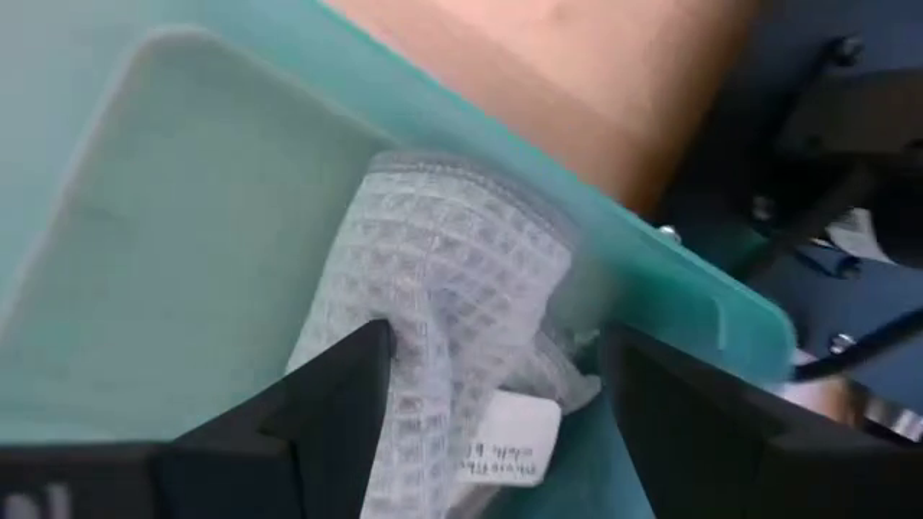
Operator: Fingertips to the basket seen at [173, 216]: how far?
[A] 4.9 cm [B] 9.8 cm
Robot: [B]
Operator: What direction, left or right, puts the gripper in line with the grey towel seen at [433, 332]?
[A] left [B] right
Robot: [A]
